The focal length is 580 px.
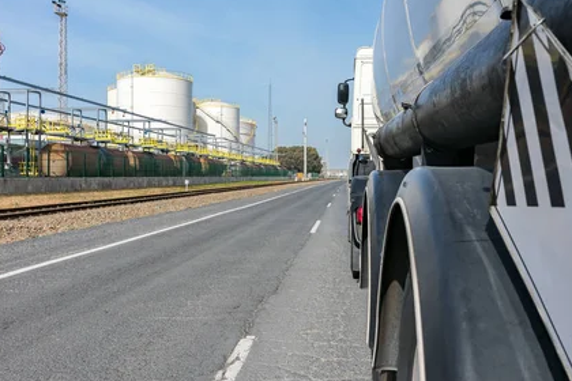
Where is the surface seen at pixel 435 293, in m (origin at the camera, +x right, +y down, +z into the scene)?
(0.41, 0.28, 1.59)

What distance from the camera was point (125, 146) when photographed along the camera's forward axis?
162ft

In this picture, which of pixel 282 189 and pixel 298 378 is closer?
pixel 298 378

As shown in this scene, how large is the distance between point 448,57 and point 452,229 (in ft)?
4.87

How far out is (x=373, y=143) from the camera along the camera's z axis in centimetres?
602

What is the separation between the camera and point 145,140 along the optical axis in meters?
55.7

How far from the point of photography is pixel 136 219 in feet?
57.7

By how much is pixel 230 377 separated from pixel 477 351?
3218mm

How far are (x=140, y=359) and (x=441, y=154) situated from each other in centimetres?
298

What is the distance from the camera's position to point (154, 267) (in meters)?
8.92

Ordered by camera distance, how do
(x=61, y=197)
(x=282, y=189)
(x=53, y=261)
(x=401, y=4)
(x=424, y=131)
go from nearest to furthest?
(x=424, y=131) → (x=401, y=4) → (x=53, y=261) → (x=61, y=197) → (x=282, y=189)

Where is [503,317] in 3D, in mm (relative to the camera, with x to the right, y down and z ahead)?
(556, 325, 1473)

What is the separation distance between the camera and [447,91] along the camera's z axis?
2352mm

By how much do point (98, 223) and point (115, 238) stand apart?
398 cm

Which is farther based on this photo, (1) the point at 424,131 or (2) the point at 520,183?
(1) the point at 424,131

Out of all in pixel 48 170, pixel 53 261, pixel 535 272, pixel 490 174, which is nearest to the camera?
pixel 535 272

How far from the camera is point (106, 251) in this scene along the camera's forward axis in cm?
1061

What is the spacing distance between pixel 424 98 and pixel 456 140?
18.0 inches

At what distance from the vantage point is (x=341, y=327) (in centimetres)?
572

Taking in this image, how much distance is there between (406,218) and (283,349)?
3.34 metres

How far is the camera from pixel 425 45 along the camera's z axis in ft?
11.4

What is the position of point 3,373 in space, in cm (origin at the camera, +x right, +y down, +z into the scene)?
(-209, 135, 438)

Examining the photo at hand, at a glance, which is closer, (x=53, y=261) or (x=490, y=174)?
(x=490, y=174)
